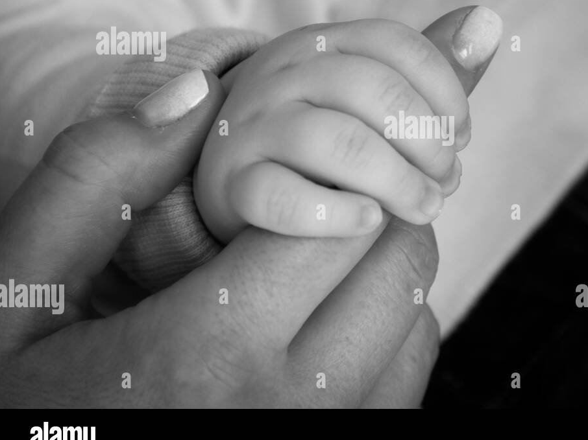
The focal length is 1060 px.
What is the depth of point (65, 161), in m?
0.19
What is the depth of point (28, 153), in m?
0.23
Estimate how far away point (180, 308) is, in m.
0.18
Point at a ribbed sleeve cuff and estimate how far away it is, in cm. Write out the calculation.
Pixel: (177, 212)
Endpoints: (154, 288), (185, 33)
Span in the image = sqrt((185 - 154)^2 + (288 - 33)^2) = 257 px
Physical span: about 4.9 cm
Distance = focal length * physical span / span in the image = 1060 * 4.9 / 257 = 20.2 cm
